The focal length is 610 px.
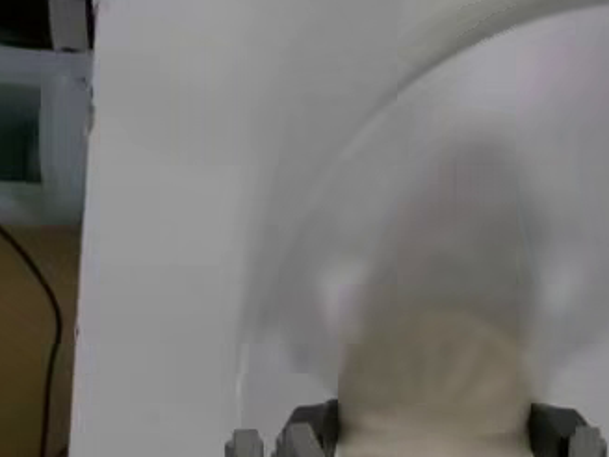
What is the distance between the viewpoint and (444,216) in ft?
0.767

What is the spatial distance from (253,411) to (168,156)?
110 millimetres

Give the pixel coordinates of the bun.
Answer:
(431,394)

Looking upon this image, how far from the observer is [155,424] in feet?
0.857

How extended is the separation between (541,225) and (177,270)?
0.150 metres

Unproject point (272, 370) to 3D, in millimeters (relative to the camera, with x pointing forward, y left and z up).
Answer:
(237, 12, -55)

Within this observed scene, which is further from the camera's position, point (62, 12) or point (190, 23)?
point (62, 12)

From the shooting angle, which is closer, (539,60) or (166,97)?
(539,60)

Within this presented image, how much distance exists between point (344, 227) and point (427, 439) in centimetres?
8.5

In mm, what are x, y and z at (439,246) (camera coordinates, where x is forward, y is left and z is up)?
(235, -53, -7)

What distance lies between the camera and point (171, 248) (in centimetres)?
26.3

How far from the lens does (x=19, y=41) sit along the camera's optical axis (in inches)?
32.41

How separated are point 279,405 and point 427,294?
7.3 cm

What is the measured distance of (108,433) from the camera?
26.5cm

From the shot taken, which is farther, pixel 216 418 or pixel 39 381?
pixel 39 381

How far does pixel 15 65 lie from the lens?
83.5cm

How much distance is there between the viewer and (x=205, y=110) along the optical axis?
263mm

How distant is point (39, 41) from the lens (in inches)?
32.56
